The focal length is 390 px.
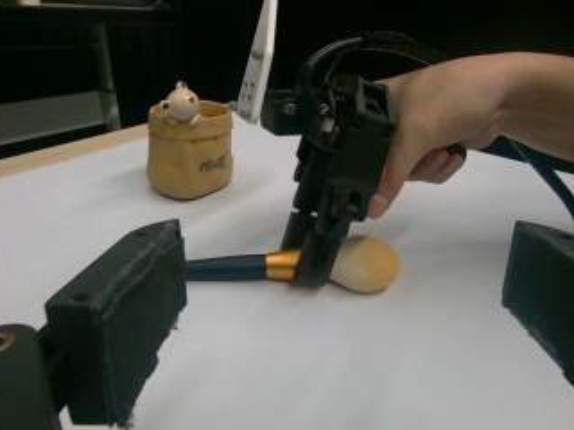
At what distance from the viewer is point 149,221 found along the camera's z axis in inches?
13.57

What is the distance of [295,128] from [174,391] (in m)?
0.159

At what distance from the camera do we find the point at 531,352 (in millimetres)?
242

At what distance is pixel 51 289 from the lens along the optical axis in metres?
0.266

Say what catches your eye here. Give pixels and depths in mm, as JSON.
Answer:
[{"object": "makeup brush", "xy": [289, 266], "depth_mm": 278}]

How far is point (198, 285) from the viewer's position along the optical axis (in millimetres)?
278

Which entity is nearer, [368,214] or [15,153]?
[368,214]

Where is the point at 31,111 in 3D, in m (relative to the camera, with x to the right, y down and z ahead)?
(-0.987, -0.400, 1.562)

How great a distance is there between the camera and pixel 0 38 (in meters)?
1.419

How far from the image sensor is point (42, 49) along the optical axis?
4.928 feet

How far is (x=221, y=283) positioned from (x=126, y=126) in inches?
68.04

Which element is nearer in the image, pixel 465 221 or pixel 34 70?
pixel 465 221

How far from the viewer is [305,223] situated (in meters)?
0.287

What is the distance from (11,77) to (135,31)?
499 millimetres

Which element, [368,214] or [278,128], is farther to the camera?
[368,214]

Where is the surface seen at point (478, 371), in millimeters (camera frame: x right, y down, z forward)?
(116, 95, 227)

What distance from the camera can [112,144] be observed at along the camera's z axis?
546 millimetres

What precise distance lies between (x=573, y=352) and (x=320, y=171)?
0.698 ft
